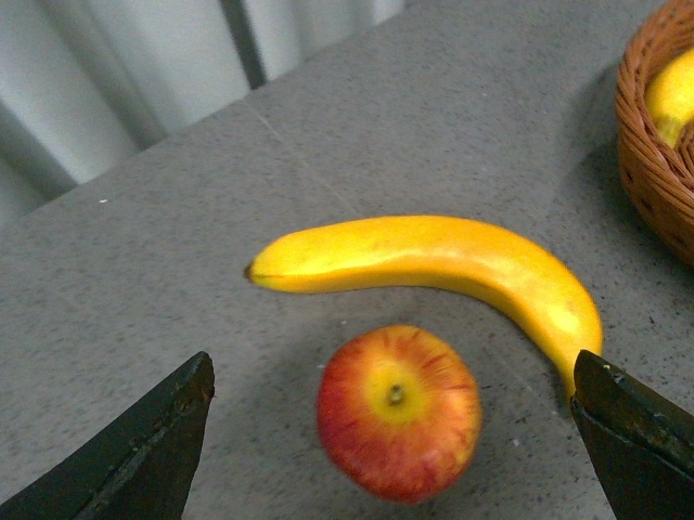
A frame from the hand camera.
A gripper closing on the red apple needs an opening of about 0.061 m.
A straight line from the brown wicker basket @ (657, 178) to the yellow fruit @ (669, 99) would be 0.086 m long.
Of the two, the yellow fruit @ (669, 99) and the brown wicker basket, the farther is the yellow fruit.
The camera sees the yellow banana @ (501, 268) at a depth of 0.209 m.
